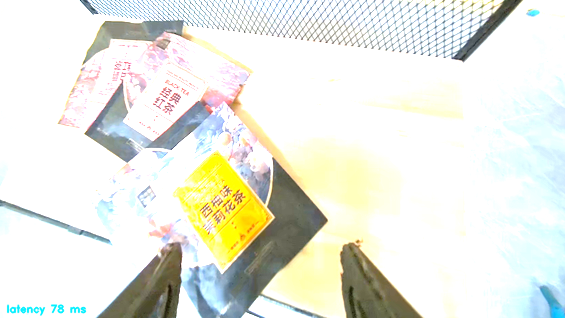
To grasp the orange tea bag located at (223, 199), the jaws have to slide left.
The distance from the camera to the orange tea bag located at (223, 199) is 0.129 metres.
